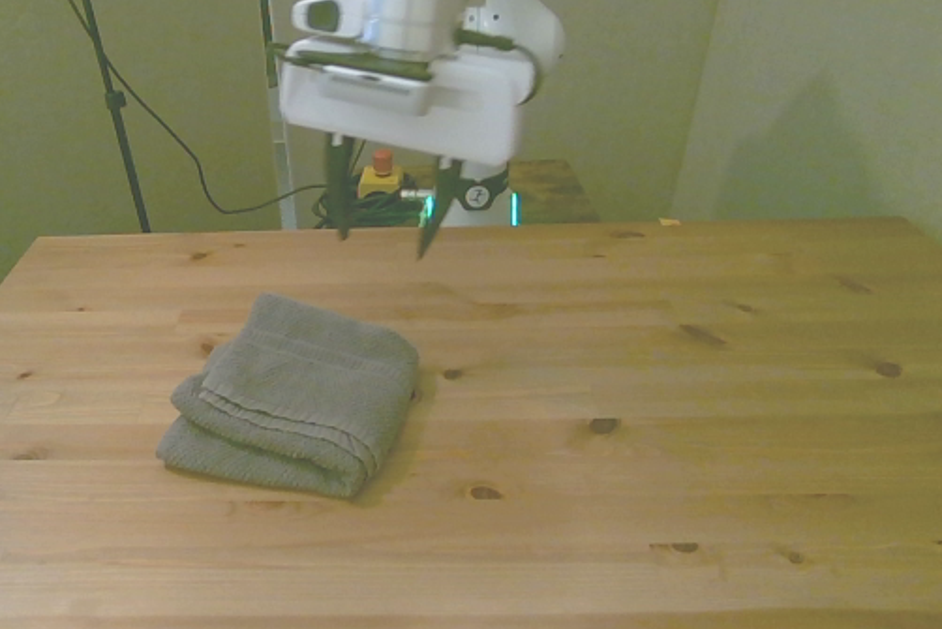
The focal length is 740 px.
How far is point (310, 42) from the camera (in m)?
0.58
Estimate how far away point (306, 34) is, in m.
0.58
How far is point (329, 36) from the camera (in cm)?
57.6
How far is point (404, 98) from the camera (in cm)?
57.9
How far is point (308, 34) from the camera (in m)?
0.58
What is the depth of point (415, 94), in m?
0.58
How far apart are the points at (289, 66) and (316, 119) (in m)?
0.05
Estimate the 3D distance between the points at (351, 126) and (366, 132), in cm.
1.4
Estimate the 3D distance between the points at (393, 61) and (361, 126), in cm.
6.2
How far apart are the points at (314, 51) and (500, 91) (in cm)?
15.2
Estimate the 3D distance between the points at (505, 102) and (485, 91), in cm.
1.7
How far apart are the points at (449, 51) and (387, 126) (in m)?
0.07
